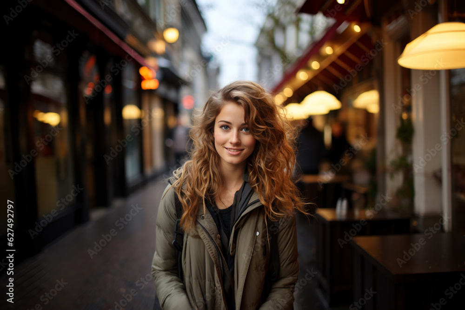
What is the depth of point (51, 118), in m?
5.684
